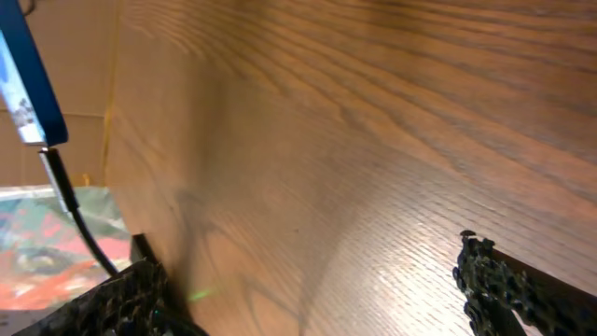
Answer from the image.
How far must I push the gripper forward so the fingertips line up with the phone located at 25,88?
2.7 cm
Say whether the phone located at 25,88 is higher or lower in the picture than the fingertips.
higher
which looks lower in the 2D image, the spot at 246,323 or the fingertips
the spot at 246,323
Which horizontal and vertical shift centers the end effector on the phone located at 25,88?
8.8 cm left and 5.4 cm up
